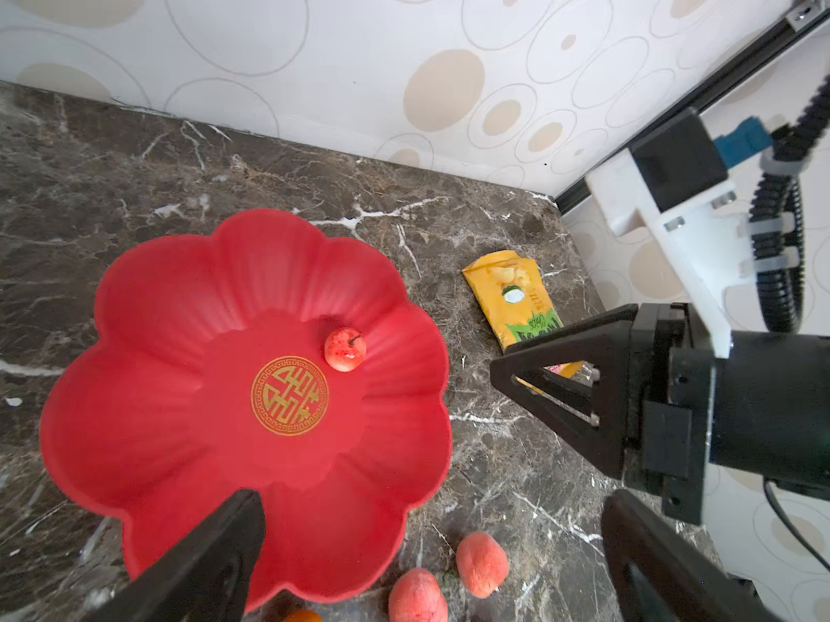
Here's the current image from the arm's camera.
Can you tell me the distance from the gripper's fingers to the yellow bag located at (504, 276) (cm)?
approximately 41.1 centimeters

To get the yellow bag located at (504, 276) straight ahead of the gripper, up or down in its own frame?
down

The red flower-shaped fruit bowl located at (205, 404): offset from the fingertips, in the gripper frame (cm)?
15.8 centimeters left, then 7.8 centimeters down, then 12.8 centimeters forward

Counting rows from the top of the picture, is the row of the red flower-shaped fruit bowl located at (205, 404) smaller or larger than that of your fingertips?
smaller

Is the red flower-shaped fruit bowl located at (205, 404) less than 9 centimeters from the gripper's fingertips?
no

